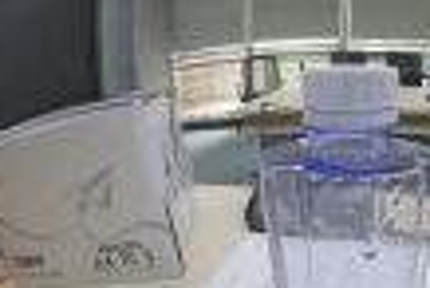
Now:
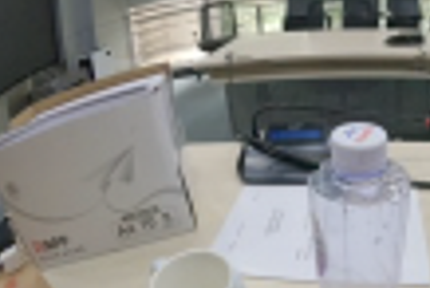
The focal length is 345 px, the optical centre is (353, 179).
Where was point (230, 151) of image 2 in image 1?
[242, 196]
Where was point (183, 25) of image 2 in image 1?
[226, 76]
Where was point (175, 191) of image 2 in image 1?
[160, 227]
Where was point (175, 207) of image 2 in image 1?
[160, 245]
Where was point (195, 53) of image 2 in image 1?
[236, 104]
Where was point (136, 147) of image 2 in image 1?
[115, 168]
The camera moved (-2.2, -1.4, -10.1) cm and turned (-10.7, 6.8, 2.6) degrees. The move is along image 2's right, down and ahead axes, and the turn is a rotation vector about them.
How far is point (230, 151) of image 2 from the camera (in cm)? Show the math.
In image 1: (242, 196)
Lens distortion: too large to triangulate
Estimated depth ≈ 69.4 cm
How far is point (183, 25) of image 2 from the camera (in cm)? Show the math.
In image 1: (226, 76)
Lens distortion: too large to triangulate
Estimated depth ≈ 437.6 cm
